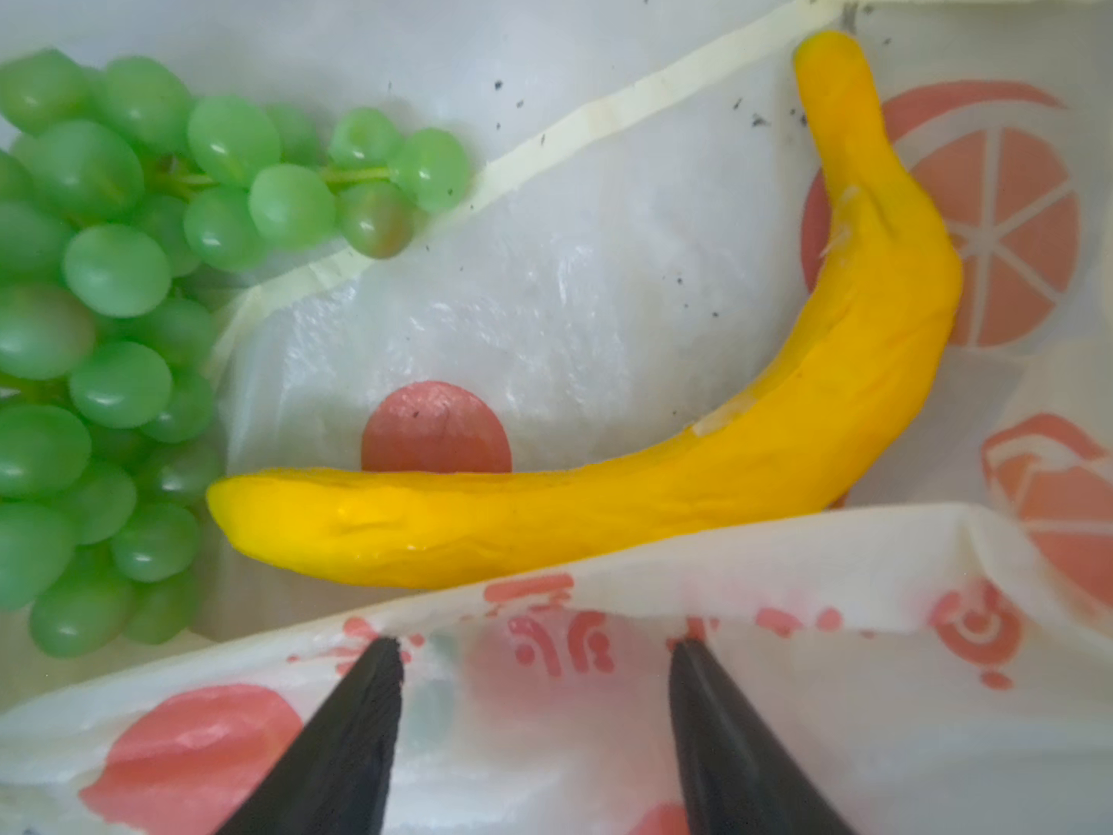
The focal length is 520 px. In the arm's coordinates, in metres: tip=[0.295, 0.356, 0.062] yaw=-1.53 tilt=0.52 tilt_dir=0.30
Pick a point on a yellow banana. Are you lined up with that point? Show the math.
Yellow banana: pixel (675, 489)
Where the gripper would land: (556, 640)
Error right in the image ≈ 0.025 m
Error up in the image ≈ 0.028 m
Image right, in the arm's axes = (cos(yaw), sin(yaw)) = (cos(-1.53), sin(-1.53)) = (0.041, -0.999)
Image up, in the arm's axes = (-sin(yaw), cos(yaw)) = (0.999, 0.041)
Move = error right × image right + error up × image up = 0.025 × (0.041, -0.999) + 0.028 × (0.999, 0.041) = (0.029, -0.024) m
New position = tip + move = (0.295, 0.356) + (0.029, -0.024) = (0.324, 0.332) m
Distance to move = √(0.029² + (-0.024)²) = 0.038 m
Lined up (within 0.02 m)? 0.038 ≥ 0.02, so no
